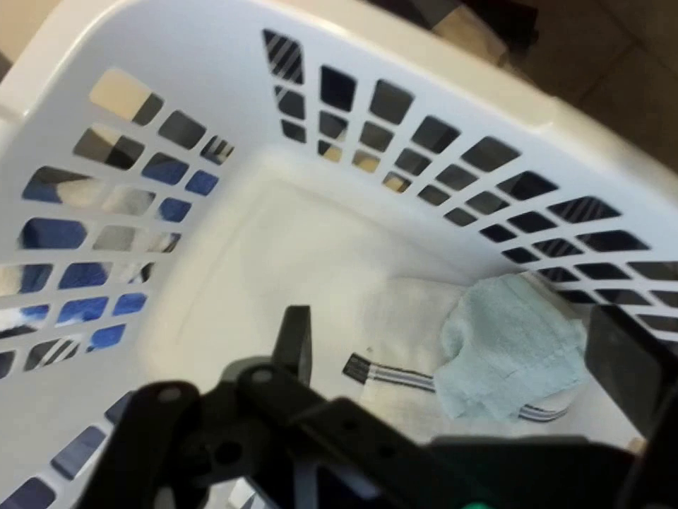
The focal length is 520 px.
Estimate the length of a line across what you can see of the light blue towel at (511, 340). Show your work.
True size ~ 13.8 cm
Endpoints: (511, 275), (511, 418)
Size in the image = 418 - 275 = 143 px
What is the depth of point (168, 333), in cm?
52.7
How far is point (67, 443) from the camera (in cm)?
42.7
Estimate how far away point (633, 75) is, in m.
1.151
